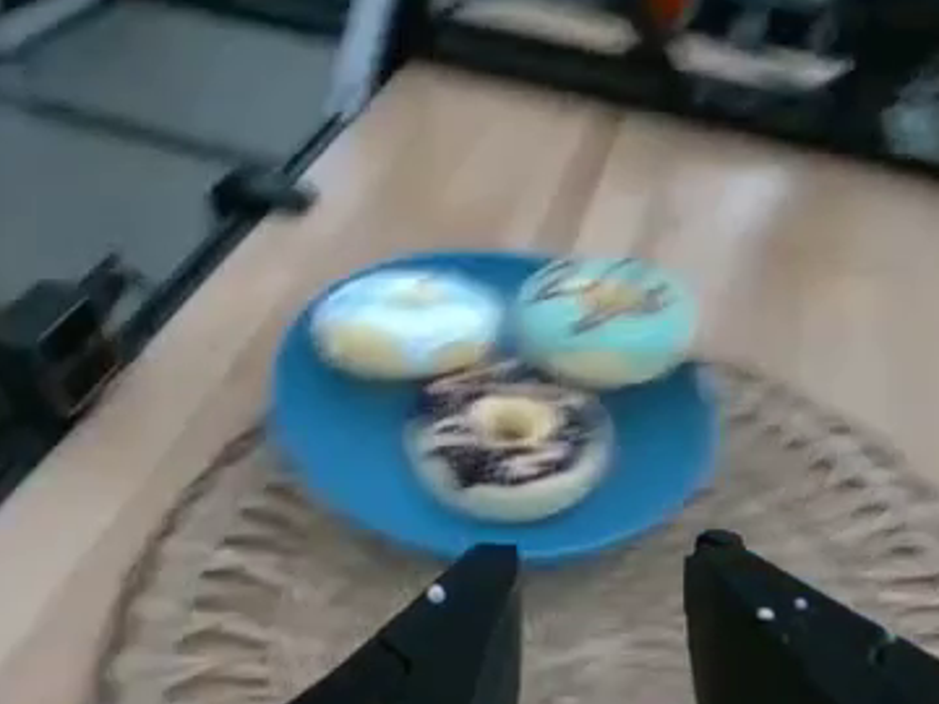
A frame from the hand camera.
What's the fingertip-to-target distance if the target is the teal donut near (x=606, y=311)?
about 0.270 meters

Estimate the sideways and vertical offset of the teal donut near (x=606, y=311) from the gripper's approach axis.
0.024 meters right; 0.029 meters down

